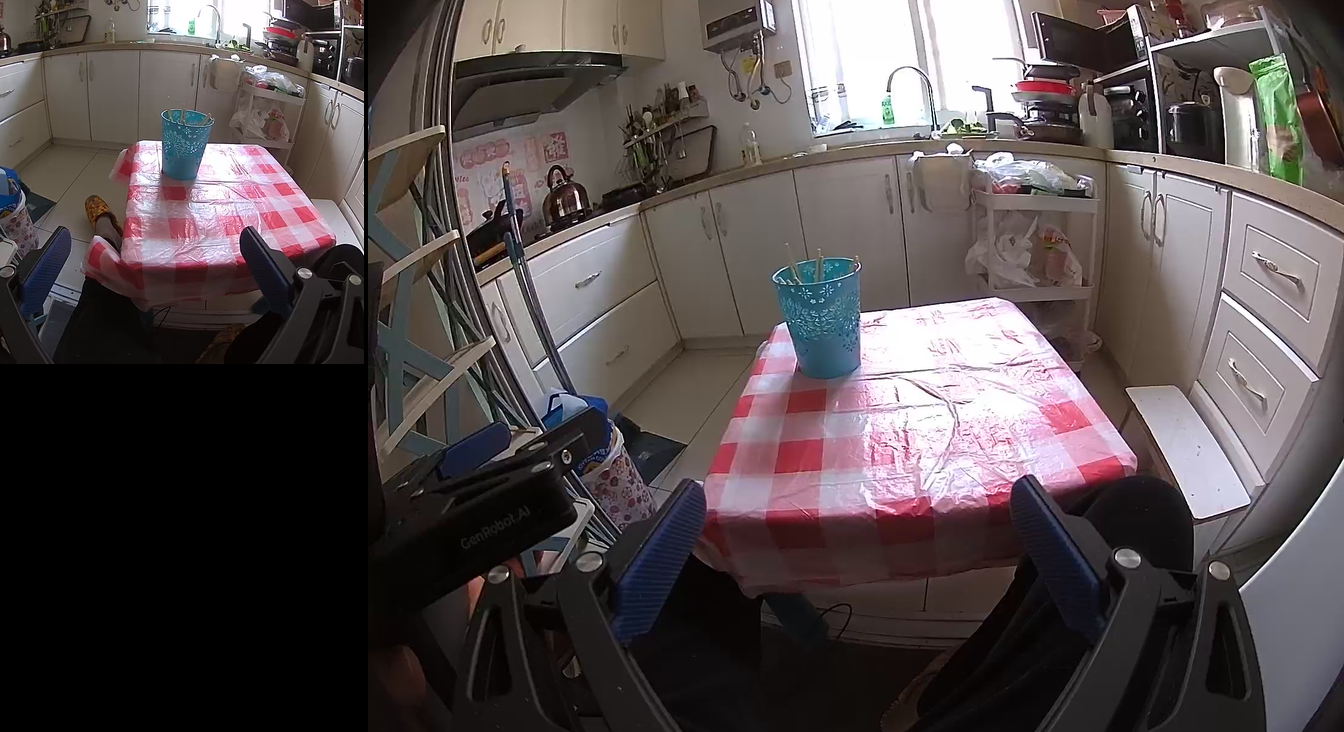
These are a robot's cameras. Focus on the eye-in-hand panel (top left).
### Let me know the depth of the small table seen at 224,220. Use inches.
16.9 in

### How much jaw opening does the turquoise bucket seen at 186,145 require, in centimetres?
11.3 cm

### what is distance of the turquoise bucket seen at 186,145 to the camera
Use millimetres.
499 mm

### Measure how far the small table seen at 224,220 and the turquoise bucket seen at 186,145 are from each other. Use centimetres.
19.7 cm

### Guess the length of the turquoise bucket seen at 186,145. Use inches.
7.9 in

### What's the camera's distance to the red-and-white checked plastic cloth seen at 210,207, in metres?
0.472 m

